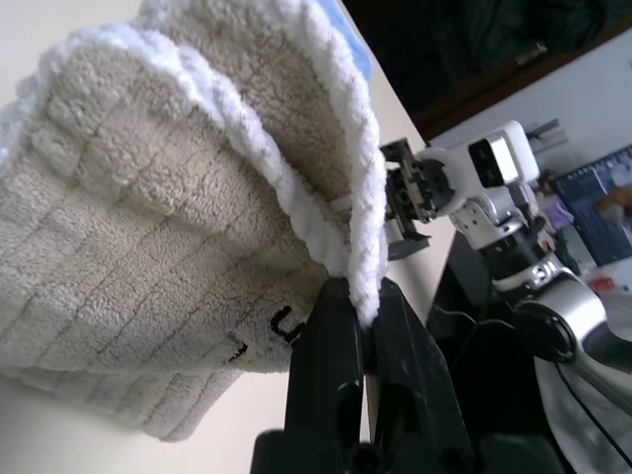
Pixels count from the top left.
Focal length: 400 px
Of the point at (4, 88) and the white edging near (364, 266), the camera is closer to the white edging near (364, 266).
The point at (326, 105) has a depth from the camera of 0.098 metres.
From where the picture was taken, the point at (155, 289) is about 0.116 metres away.
